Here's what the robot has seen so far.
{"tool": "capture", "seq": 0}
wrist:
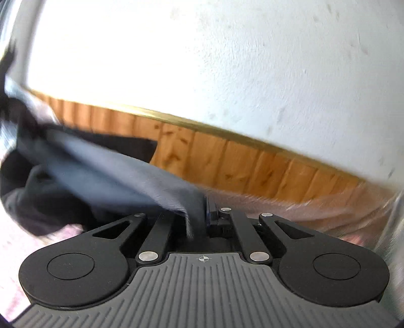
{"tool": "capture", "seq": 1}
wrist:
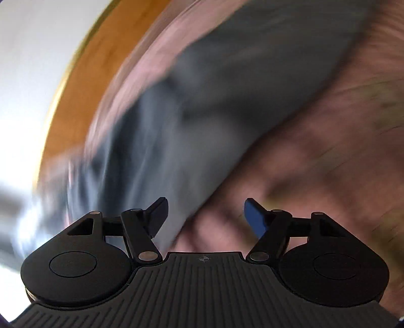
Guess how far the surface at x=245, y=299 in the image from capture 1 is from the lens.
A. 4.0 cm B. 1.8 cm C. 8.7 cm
A
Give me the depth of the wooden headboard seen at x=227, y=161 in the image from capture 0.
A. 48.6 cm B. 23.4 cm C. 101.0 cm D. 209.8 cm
A
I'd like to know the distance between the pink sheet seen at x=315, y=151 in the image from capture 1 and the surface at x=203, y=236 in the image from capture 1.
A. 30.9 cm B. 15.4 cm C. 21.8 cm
B
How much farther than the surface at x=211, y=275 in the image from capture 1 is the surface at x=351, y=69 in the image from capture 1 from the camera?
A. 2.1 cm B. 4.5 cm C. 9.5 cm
C
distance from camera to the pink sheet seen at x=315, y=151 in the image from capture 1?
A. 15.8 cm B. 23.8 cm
A
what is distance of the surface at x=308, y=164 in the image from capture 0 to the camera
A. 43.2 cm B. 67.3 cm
A
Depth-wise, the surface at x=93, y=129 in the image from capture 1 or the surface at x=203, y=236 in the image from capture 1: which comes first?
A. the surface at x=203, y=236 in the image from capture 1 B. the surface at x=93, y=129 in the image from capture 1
A
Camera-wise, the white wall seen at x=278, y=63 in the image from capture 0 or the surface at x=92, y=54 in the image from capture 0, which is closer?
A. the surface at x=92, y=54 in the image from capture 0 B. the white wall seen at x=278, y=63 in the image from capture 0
B
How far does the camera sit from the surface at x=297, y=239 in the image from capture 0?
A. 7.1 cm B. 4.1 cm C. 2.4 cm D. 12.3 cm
A
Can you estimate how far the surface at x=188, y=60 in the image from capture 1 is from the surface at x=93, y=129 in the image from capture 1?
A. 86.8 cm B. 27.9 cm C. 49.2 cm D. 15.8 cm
C
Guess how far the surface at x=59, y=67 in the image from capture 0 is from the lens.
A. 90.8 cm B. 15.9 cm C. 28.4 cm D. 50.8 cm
D
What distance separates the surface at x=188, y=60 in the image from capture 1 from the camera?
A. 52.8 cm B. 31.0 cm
B
